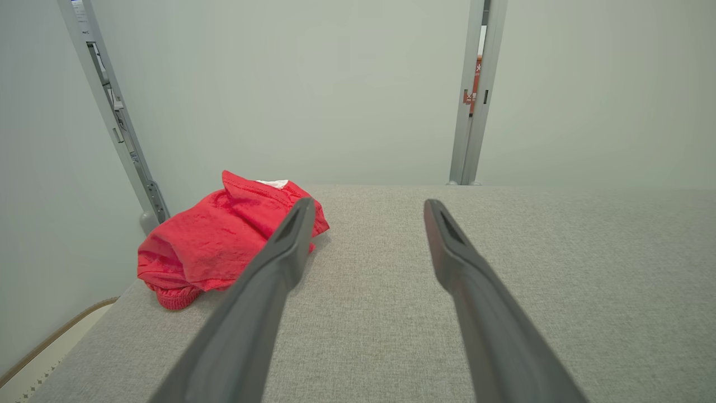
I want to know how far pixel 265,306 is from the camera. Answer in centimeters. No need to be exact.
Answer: 7 cm
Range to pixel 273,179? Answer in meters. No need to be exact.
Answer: 0.87 m
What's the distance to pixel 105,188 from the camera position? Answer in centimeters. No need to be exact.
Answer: 58 cm
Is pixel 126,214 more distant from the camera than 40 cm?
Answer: Yes
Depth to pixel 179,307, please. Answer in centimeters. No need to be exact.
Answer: 28 cm
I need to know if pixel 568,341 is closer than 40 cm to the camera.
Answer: Yes
